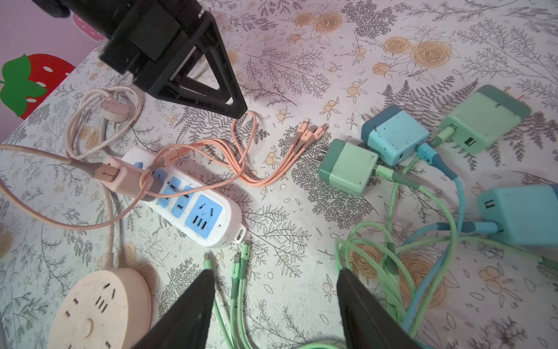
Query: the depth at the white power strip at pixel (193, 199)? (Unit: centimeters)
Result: 21.7 cm
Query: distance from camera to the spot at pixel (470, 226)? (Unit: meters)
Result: 0.154 m
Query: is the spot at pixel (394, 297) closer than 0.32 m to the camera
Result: yes
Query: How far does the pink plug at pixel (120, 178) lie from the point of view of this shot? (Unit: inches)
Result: 7.6 in
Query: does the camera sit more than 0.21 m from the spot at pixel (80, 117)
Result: yes
